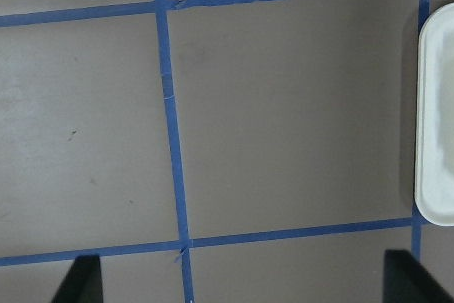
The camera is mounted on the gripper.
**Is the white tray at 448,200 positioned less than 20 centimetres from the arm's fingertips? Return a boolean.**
false

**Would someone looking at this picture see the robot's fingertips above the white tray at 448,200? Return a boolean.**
false

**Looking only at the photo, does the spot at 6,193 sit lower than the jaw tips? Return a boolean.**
false

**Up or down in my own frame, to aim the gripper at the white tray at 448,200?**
down

